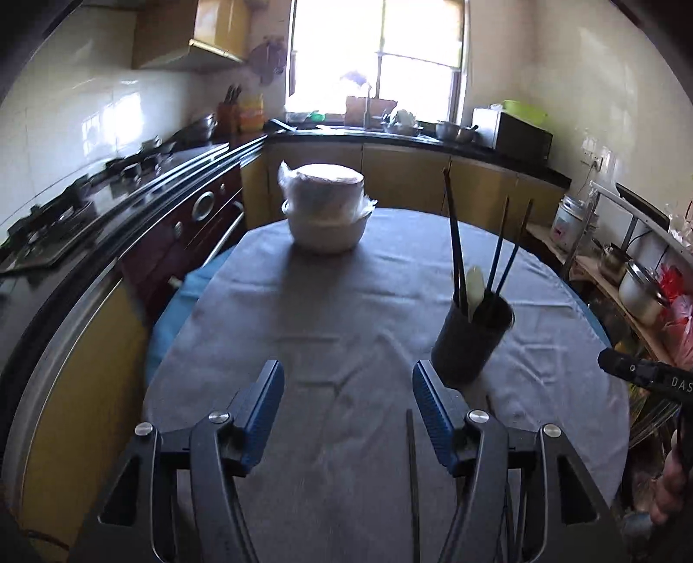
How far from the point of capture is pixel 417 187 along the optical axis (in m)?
1.168

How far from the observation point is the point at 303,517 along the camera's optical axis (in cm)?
18.6

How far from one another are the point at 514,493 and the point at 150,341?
0.530 meters

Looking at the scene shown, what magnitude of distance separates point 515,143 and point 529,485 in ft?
5.633

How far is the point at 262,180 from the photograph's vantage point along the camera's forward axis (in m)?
1.027

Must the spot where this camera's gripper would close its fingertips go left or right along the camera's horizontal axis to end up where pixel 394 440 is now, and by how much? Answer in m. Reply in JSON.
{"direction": "right", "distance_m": 0.053}

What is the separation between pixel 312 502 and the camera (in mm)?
199

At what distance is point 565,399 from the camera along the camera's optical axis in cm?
27.9

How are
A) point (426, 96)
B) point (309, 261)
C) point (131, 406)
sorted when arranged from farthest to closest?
point (426, 96)
point (309, 261)
point (131, 406)

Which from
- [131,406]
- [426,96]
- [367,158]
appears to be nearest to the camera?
[131,406]

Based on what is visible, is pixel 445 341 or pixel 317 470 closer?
pixel 317 470

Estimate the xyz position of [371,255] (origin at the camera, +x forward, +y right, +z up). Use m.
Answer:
(0.538, 0.052, 0.086)

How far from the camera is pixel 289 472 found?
0.222m

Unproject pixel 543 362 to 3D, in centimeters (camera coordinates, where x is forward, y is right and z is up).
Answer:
(33.5, 32.1, -10.6)

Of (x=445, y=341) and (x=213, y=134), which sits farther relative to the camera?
(x=213, y=134)

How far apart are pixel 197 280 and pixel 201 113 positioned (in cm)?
135.1

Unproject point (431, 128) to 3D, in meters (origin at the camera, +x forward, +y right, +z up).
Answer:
(1.454, 0.569, 1.132)

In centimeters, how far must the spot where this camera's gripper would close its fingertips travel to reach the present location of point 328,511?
18.0

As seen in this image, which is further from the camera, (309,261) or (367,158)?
(367,158)

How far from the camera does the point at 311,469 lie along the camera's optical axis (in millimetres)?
226

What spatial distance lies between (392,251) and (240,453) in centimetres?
52.8

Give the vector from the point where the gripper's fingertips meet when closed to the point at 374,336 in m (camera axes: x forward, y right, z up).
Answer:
(0.241, 0.040, -0.020)

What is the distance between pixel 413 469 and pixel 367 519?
7.2cm

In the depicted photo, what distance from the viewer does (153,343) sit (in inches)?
12.69

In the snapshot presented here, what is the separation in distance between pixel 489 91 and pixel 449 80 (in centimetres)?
28.8

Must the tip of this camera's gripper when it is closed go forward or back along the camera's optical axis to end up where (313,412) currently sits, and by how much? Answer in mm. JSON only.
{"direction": "forward", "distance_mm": 148}

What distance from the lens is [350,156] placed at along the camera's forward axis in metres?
1.070
